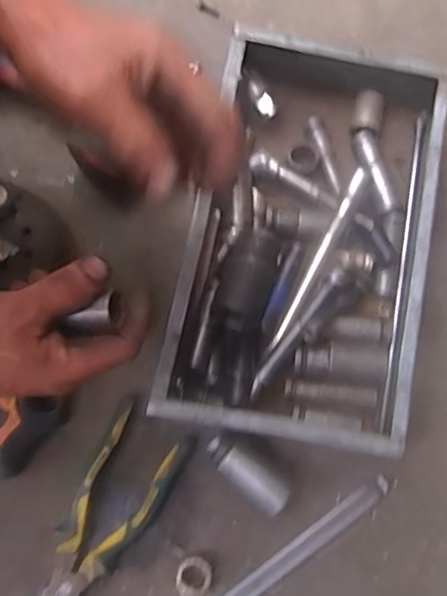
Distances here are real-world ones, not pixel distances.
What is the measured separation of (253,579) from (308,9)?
0.575m

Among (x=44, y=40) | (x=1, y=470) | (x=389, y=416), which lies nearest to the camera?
(x=44, y=40)

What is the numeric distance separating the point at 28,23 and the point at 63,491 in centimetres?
34.5

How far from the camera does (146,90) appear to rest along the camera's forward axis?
0.920 feet

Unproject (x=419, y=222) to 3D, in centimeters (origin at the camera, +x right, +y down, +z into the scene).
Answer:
(16.1, -6.1, 44.8)

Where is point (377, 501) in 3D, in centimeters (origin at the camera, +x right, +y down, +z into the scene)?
(13.4, 17.7, 46.6)

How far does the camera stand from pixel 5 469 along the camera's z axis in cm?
45.8

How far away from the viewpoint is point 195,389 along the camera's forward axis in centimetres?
46.0

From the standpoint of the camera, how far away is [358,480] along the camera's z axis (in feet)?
1.541

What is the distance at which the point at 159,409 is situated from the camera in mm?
410

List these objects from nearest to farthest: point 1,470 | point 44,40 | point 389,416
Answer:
point 44,40
point 389,416
point 1,470

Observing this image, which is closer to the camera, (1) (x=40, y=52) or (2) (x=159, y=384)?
(1) (x=40, y=52)

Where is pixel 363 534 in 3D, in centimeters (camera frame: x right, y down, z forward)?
(12.5, 21.0, 47.6)

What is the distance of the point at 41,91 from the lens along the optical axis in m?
0.288

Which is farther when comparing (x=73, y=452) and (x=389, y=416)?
(x=73, y=452)

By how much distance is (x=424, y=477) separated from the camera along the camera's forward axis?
1.536 ft

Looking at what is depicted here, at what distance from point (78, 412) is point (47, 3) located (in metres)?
0.310

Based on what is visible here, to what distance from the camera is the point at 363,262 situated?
49.6 centimetres

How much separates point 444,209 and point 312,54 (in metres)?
0.195

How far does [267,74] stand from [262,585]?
0.462 m

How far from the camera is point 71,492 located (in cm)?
45.6

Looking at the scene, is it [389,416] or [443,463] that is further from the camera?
[443,463]

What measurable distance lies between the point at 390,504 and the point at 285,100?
15.48 inches
